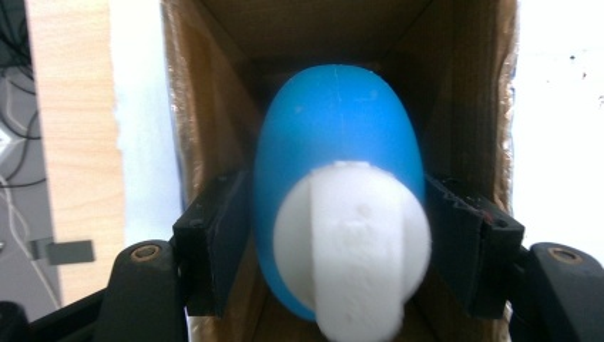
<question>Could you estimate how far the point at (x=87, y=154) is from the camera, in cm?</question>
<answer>28.4 cm.</answer>
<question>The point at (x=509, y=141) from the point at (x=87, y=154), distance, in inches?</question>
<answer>12.8 in.</answer>
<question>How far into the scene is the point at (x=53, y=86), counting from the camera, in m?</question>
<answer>0.281 m.</answer>
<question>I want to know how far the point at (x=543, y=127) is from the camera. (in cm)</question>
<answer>24.5 cm.</answer>
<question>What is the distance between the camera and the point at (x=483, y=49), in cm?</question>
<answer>9.5 cm.</answer>
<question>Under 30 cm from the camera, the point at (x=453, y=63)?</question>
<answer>Yes.</answer>
